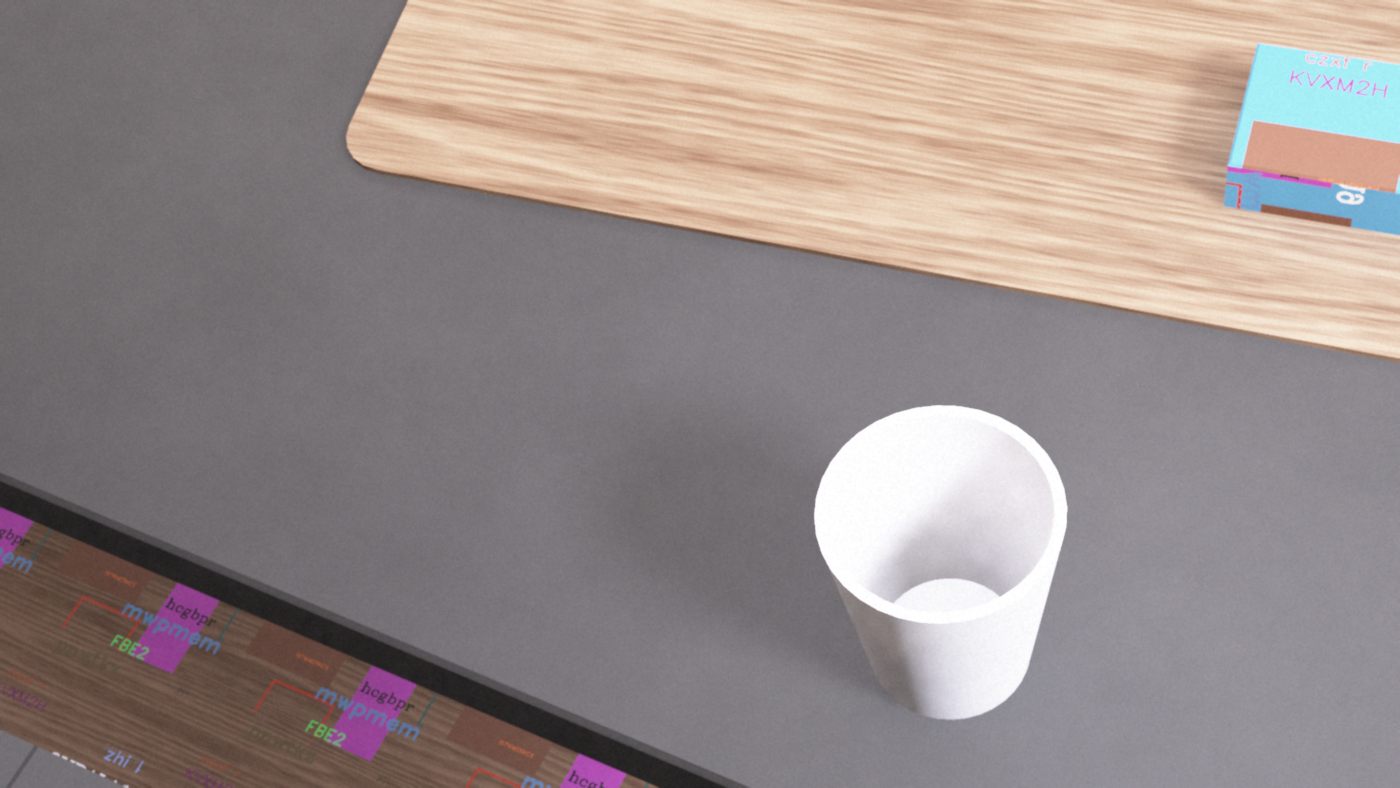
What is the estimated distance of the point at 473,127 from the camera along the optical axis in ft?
2.92

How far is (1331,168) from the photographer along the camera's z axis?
2.656 ft

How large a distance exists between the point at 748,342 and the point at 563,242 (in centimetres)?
7.6

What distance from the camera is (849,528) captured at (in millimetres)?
724

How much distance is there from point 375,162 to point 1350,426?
33.7 centimetres

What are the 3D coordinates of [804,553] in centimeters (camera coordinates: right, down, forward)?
(3.2, 4.9, 78.5)

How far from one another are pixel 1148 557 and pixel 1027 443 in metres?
0.09

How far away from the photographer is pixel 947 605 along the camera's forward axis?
76.5 centimetres

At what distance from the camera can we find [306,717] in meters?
1.77

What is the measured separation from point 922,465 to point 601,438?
0.421 feet

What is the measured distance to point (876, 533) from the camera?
29.15 inches

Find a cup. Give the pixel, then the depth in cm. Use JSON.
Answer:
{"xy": [943, 550], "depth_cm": 75.9}

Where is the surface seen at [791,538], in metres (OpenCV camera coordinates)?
(0.028, 0.044, 0.788)

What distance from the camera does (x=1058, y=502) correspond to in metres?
0.69

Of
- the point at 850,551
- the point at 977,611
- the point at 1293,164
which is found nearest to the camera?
the point at 977,611

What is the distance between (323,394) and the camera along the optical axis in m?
0.84

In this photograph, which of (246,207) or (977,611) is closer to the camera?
(977,611)

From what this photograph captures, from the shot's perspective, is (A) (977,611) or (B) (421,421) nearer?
(A) (977,611)
